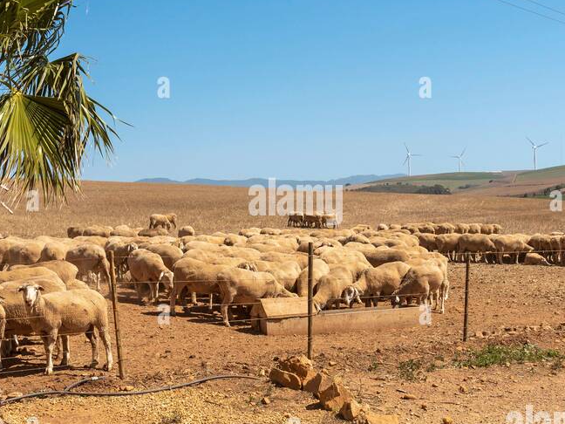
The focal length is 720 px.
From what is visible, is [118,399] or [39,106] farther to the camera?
[118,399]

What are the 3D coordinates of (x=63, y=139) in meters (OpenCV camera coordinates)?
(-2.38, -0.78, 7.91)

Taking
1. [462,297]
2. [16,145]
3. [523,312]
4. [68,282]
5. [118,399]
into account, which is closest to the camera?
[16,145]

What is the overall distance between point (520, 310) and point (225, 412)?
1154 cm

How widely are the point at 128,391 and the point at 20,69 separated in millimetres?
4903

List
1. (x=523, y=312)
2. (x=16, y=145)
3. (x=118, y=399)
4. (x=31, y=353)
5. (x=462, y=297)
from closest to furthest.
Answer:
1. (x=16, y=145)
2. (x=118, y=399)
3. (x=31, y=353)
4. (x=523, y=312)
5. (x=462, y=297)

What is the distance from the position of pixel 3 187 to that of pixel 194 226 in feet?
153

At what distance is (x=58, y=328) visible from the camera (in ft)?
38.0

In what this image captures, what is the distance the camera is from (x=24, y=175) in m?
7.33

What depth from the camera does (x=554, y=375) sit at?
40.9ft

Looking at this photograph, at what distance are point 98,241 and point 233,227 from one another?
29.0 metres

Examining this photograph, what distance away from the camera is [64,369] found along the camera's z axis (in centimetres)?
1194

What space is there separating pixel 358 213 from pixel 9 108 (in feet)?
224

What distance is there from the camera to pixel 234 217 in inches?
2547

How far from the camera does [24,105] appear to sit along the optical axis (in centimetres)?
762

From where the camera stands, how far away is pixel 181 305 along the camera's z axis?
18.3m

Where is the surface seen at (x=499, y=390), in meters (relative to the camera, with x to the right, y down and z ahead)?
(3.52, 2.90, 11.52)

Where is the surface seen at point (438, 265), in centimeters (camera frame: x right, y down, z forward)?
(414, 144, 1902)

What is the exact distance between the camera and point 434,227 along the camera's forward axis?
41936 millimetres

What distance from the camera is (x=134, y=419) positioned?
9.42 meters

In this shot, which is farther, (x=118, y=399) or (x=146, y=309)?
(x=146, y=309)

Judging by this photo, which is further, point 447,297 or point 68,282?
point 447,297

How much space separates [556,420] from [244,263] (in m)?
9.74
